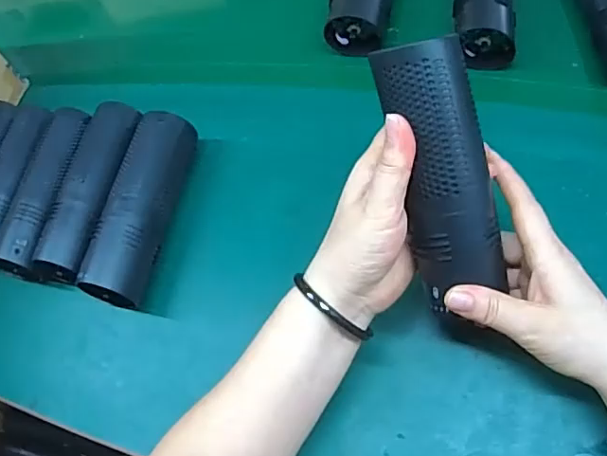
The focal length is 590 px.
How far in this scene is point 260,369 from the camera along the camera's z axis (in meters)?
0.341

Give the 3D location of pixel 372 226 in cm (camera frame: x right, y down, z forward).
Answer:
(3.8, -0.1, 32.5)

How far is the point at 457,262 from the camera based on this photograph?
1.085ft

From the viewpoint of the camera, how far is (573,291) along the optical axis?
1.011 feet

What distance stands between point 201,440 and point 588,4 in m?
0.485

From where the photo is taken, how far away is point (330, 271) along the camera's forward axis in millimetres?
337

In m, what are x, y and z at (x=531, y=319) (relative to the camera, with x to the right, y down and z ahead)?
(0.128, 0.051, 0.309)

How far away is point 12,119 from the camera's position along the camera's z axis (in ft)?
1.781

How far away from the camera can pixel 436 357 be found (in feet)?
1.282

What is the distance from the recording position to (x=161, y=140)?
1.583ft

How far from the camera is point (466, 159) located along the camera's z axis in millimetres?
315

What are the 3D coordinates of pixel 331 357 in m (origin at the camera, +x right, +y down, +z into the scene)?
(0.017, 0.078, 0.349)

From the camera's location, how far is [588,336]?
0.299m
